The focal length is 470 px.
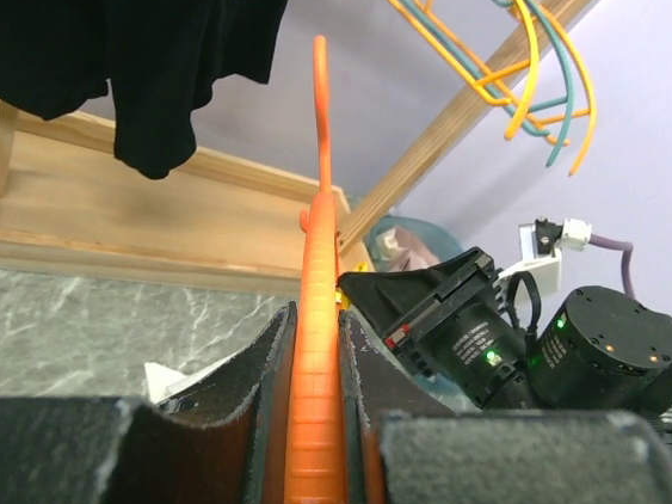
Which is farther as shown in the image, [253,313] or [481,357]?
[253,313]

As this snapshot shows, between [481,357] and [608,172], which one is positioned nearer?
[481,357]

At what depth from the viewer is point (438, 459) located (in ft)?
0.104

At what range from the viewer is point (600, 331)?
0.235 m

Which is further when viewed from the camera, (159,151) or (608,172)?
(608,172)

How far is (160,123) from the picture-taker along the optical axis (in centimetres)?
44.2

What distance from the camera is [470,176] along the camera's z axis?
0.988m

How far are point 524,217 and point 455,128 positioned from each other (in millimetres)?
300

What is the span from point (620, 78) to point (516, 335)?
68.0cm

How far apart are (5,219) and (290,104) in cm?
45.5

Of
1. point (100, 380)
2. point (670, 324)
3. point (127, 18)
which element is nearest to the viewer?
point (670, 324)

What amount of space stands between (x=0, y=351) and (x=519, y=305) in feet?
1.597

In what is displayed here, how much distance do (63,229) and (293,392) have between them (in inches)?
22.97

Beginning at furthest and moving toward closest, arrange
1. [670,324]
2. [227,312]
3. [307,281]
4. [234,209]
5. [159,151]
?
[234,209], [227,312], [159,151], [670,324], [307,281]

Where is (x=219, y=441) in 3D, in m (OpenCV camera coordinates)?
(-0.011, 0.018, 0.044)

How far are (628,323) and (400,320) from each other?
0.461 ft

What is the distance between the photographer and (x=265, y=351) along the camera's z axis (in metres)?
0.105

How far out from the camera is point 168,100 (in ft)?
1.415

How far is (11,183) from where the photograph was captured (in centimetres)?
56.7

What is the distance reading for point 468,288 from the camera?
323mm

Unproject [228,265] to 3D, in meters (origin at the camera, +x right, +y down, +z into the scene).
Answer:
(-0.144, 0.019, 0.627)

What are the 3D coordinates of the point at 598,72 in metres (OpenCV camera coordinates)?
(0.456, -0.311, 0.807)

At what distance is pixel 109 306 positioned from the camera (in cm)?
54.9
